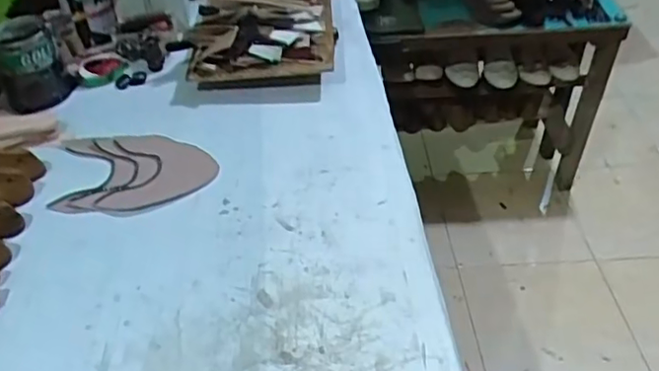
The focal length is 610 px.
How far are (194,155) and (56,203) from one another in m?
0.215

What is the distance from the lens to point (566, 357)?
1.521 metres

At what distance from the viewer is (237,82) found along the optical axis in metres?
1.079

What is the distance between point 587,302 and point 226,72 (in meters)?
1.182

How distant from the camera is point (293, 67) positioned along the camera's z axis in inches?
42.30

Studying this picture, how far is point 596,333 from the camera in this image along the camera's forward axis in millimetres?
1575

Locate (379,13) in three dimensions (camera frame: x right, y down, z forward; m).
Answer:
(0.135, -0.468, 1.650)

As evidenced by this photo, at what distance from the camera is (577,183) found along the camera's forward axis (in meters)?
2.014

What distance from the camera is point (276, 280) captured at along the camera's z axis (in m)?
0.771

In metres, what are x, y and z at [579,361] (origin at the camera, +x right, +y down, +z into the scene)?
(0.624, 0.439, 1.514)

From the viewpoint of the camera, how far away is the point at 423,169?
2.122 m

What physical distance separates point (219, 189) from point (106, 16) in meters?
0.620

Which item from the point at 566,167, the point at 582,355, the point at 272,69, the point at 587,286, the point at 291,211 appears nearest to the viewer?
the point at 291,211

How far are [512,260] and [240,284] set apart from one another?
3.960ft

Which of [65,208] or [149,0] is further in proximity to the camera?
[149,0]

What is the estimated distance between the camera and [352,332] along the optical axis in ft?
2.354

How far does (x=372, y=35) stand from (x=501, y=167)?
3.385ft

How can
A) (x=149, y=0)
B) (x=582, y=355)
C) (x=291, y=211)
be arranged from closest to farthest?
(x=291, y=211) < (x=149, y=0) < (x=582, y=355)

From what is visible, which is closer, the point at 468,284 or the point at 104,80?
the point at 104,80

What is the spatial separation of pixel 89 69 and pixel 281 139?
0.451m

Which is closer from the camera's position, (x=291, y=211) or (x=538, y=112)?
(x=291, y=211)

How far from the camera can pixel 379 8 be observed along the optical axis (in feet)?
5.424

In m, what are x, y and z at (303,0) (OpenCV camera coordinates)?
(-0.053, -0.375, 1.230)
